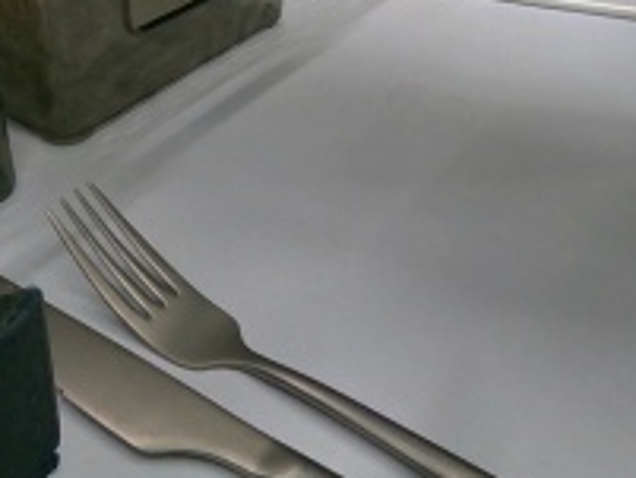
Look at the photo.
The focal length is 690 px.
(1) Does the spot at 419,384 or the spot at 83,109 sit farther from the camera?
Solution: The spot at 83,109.
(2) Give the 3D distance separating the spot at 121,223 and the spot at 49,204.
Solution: 1.5 inches.
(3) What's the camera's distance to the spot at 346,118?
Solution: 11.5 inches.
